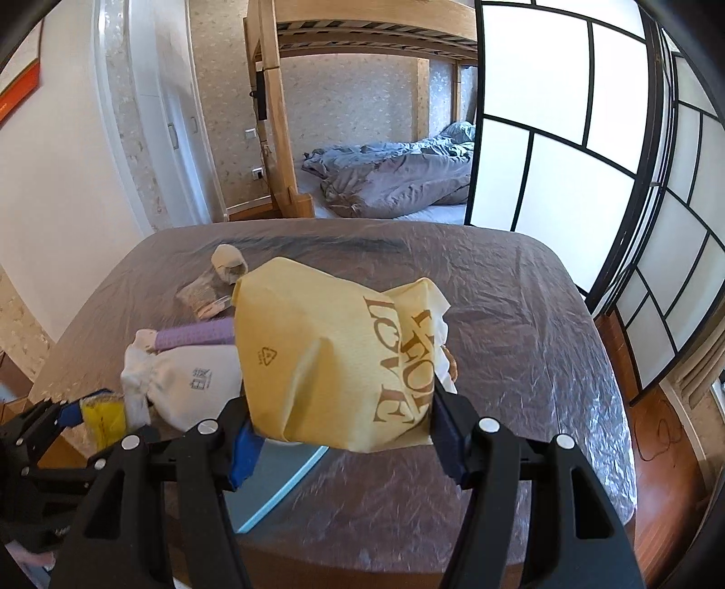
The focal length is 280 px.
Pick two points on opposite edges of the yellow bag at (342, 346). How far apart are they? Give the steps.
True size ≈ 5.6 cm
Edge pixels: (329, 446), (352, 282)
Size in pixels = sqrt((352 - 329)^2 + (446 - 282)^2) = 166 px
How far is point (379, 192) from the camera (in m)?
1.255
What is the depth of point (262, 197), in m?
2.431
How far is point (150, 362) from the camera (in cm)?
17.9
